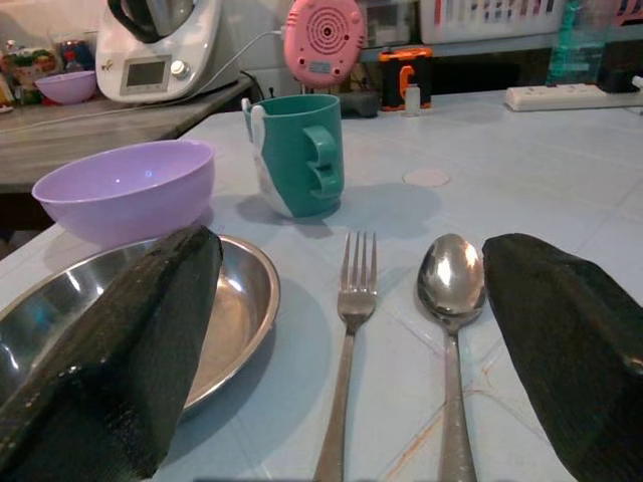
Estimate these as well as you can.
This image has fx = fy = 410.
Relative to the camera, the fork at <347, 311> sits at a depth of 243mm.
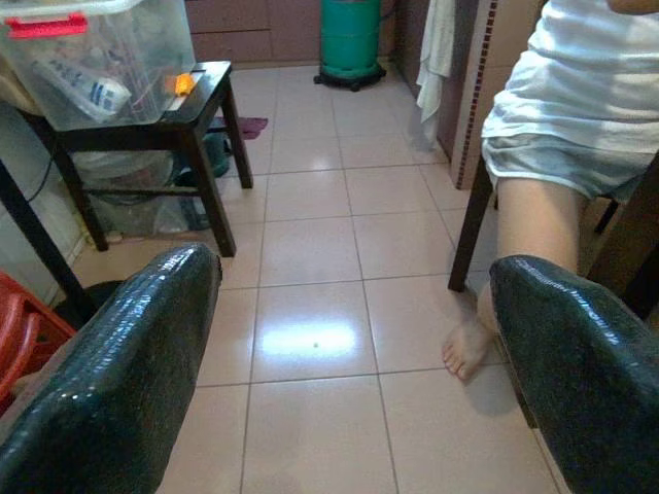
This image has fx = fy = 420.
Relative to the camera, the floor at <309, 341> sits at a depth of 969mm.
